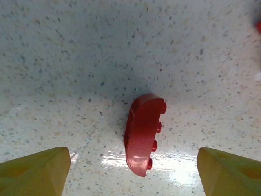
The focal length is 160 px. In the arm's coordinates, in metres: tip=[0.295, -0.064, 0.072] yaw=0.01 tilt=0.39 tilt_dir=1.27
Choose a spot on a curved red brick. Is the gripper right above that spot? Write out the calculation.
Curved red brick: pixel (142, 132)
Where the gripper would land: (128, 139)
Offset right in the image ≈ 0.011 m
Offset up in the image ≈ 0.005 m
Image right, in the arm's axes = (cos(yaw), sin(yaw)) = (cos(0.01), sin(0.01)) = (1.000, 0.010)
Image up, in the arm's axes = (-sin(yaw), cos(yaw)) = (-0.010, 1.000)
Move = offset right · image right + offset up · image up = 0.011 · (1.000, 0.010) + 0.005 · (-0.010, 1.000) = (0.011, 0.005) m
New position = tip + move = (0.295, -0.064) + (0.011, 0.005) = (0.306, -0.059) m
Distance to move = √(0.011² + 0.005²) = 0.012 m
Lined up (within 0.02 m)? 0.012 < 0.02, so yes
